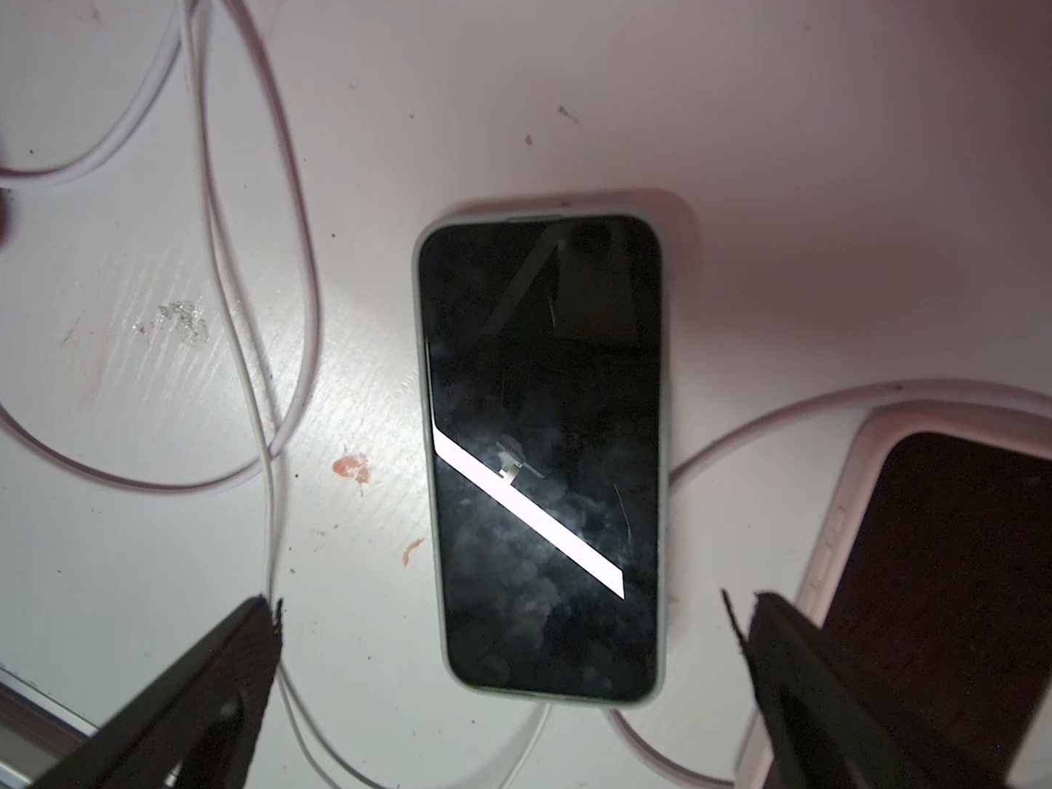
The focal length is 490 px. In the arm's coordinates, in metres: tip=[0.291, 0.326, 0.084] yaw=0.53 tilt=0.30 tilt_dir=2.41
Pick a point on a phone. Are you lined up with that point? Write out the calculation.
Phone: at (539, 293)
Going straight down, the gripper lands at: (524, 484)
Offset right in the image ~ 0.003 m
Offset up in the image ~ 0.055 m
Image right, in the arm's axes = (cos(yaw), sin(yaw)) = (cos(0.53), sin(0.53)) = (0.863, 0.506)
Image up, in the arm's axes = (-sin(yaw), cos(yaw)) = (-0.506, 0.863)
Move = offset right * image right + offset up * image up = 0.003 * (0.863, 0.506) + 0.055 * (-0.506, 0.863) = (-0.025, 0.049) m
New position = tip + move = (0.291, 0.326) + (-0.025, 0.049) = (0.266, 0.375) m
Length of the move = sqrt((-0.025)**2 + 0.049**2) = 0.055 m
Lined up (within 0.02 m)? 0.055 >= 0.02, so no
